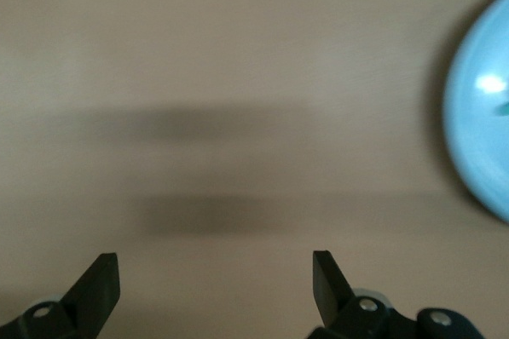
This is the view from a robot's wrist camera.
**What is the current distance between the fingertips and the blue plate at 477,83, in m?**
0.224 meters.

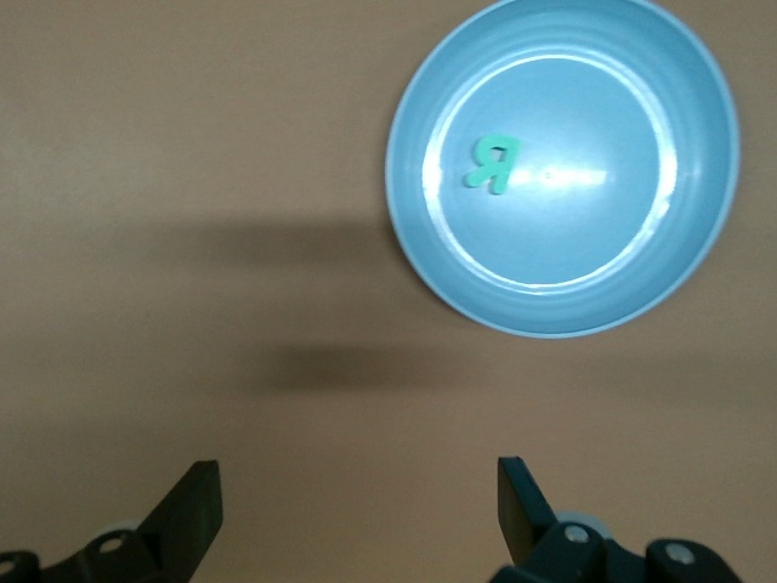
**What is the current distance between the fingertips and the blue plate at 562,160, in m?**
0.219 meters.

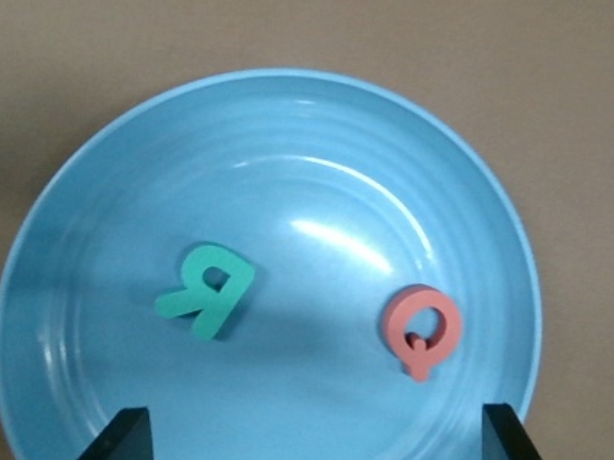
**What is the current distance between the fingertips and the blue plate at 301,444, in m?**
0.071 meters.

